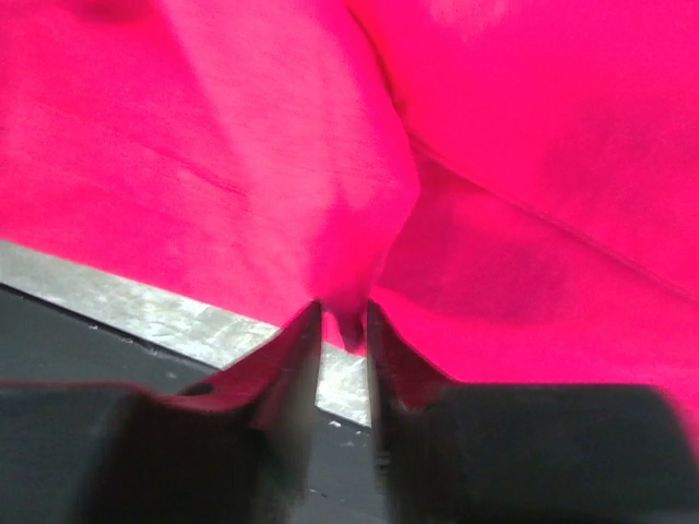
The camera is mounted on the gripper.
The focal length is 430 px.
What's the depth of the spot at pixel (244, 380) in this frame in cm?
8.1

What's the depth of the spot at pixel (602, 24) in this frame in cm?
11.6

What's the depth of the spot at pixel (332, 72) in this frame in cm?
13.1

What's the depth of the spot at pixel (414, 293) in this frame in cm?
17.2

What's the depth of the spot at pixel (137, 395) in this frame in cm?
3.3

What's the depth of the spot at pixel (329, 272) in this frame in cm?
16.4

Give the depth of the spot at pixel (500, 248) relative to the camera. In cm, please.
15.6

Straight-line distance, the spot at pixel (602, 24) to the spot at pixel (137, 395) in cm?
14.0

